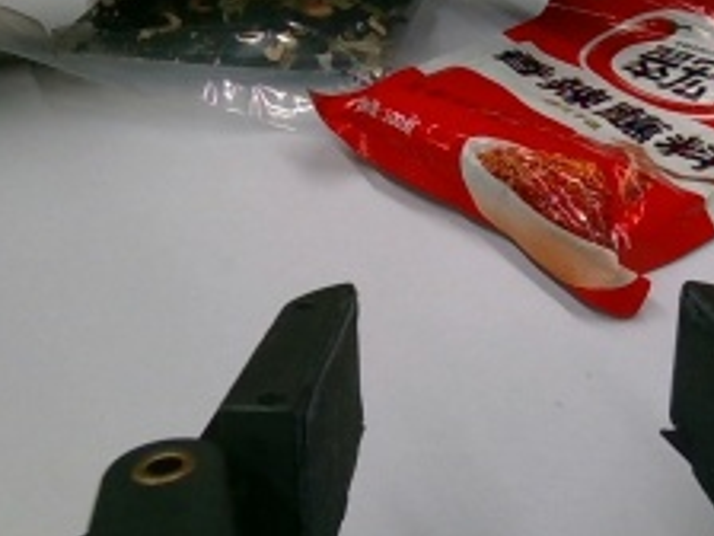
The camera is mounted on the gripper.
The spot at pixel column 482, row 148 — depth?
22.5 centimetres, roughly.
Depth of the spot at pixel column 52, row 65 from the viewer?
Looks like 33.6 centimetres.
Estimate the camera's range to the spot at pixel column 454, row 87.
It's 26.1 centimetres away.
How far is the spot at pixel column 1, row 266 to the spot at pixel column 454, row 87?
Straight line: 17.1 centimetres.
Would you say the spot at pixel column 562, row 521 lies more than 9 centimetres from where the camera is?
yes
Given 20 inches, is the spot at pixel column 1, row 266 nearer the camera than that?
yes
